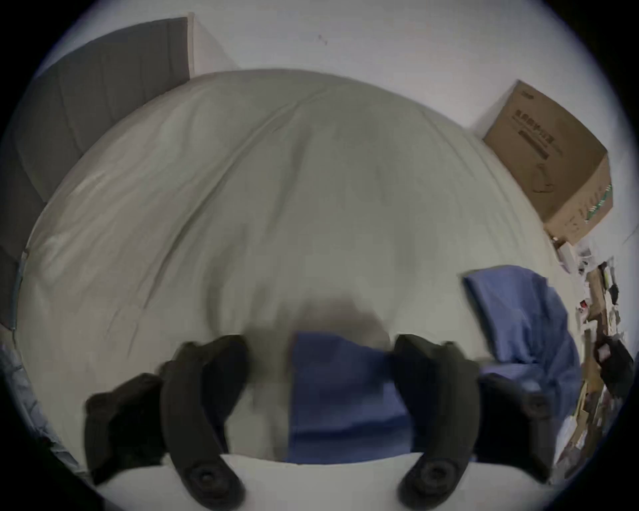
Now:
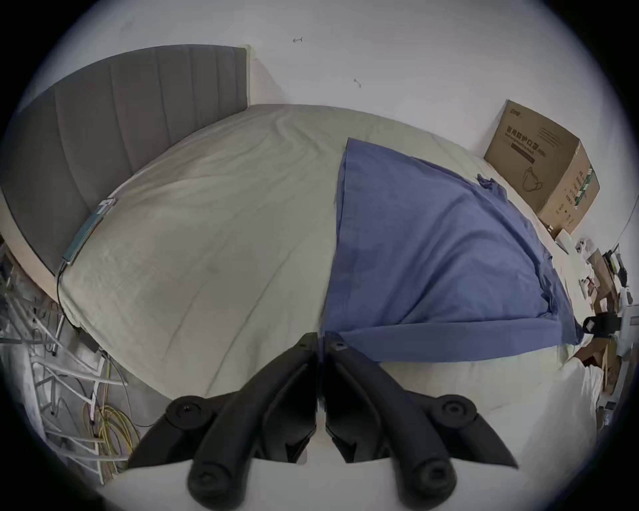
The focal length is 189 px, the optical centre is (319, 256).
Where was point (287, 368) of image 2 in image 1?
on the gripper
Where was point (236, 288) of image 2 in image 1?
out of view
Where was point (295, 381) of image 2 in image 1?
on the gripper
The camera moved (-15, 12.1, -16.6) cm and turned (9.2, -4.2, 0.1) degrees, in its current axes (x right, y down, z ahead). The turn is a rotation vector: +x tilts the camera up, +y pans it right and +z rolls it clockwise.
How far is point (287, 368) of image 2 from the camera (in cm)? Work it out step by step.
In image 1: it moves with the camera, so can't triangulate
Estimated depth ≈ 7.2 cm
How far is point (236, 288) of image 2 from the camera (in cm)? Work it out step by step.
In image 1: out of view, so can't triangulate
Estimated depth ≈ 15.5 cm
